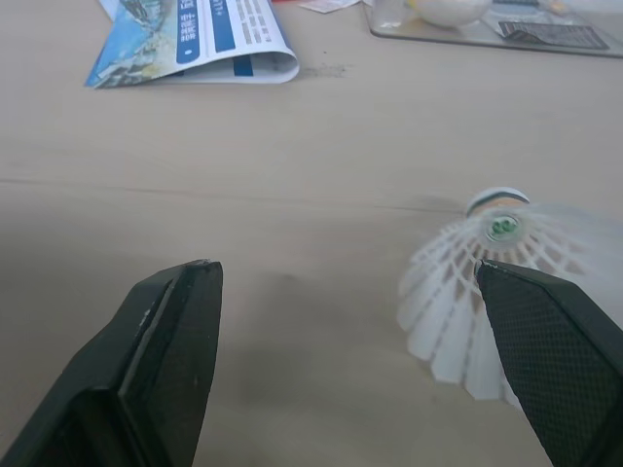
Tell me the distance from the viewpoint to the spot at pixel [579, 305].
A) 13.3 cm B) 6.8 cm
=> B)
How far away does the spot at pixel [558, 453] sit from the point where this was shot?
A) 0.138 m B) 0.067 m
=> B)
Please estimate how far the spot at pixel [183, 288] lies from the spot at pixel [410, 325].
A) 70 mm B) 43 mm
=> A)
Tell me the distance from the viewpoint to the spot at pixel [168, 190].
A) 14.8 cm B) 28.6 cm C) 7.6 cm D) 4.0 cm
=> A)
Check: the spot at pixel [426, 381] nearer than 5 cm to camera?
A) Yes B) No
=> B)
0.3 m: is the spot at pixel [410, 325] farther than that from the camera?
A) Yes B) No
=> B)
